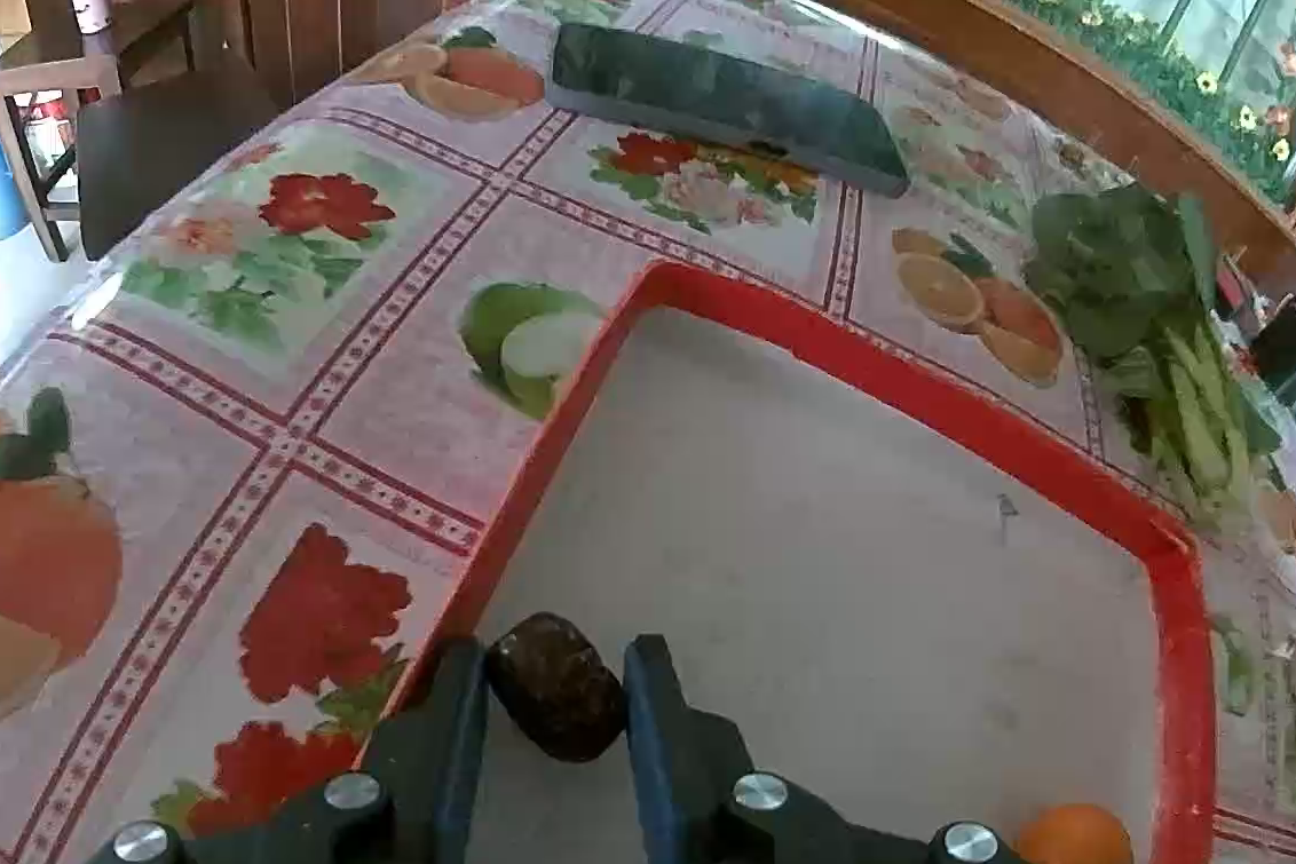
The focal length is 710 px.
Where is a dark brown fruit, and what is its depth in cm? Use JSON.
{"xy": [558, 683], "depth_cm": 11.4}
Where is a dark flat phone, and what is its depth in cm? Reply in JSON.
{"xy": [722, 102], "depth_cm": 26.5}
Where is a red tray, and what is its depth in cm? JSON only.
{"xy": [907, 385], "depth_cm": 17.1}
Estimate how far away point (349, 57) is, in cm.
114.2
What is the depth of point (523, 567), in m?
0.15
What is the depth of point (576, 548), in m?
0.15
